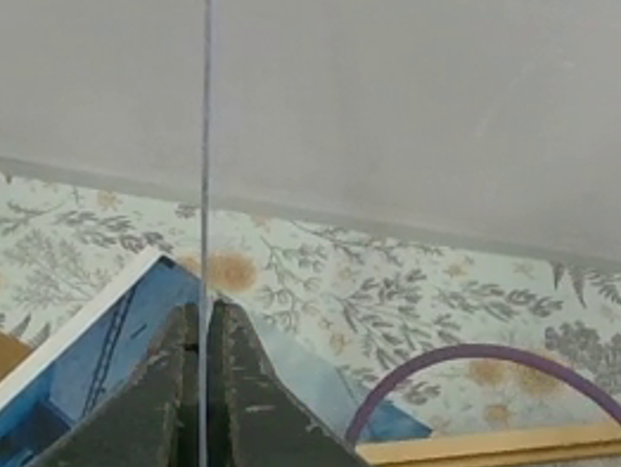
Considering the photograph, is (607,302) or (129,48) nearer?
(129,48)

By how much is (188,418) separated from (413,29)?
0.615m

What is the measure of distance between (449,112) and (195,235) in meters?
0.240

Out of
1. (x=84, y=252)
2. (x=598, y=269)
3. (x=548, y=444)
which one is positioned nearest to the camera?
(x=548, y=444)

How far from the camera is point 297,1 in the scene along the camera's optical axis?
0.675 metres

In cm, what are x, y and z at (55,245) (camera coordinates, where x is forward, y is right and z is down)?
(78.4, -22.0, 1.0)

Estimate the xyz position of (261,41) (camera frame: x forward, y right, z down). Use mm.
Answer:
(708, -38, -147)

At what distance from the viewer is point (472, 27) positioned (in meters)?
0.677

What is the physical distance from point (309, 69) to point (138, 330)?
0.815 ft

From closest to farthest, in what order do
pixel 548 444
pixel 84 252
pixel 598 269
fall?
pixel 548 444
pixel 84 252
pixel 598 269

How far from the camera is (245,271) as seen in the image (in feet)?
2.603

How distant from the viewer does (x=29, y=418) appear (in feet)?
2.234

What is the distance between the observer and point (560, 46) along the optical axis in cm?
68.3

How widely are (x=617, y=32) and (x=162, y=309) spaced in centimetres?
40.3

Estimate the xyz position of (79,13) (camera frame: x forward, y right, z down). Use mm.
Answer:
(702, -179, -171)

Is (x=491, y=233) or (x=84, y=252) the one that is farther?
(x=491, y=233)

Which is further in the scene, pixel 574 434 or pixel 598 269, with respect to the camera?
pixel 598 269

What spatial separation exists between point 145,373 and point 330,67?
0.624m

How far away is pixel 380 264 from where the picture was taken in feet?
2.680

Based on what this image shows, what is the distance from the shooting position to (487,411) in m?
0.741

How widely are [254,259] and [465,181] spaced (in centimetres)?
19.0

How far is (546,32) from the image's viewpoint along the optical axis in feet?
2.214

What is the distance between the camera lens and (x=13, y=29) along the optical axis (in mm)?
722
